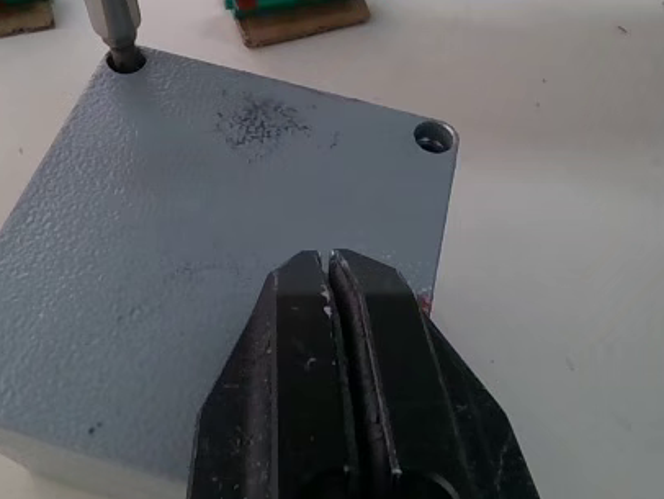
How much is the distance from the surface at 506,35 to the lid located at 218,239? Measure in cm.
Approximately 15.3cm.
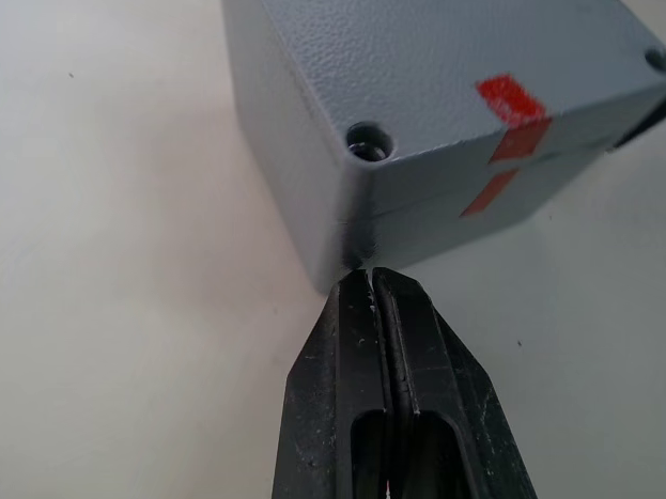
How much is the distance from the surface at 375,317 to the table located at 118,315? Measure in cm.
Approximately 6.6cm.
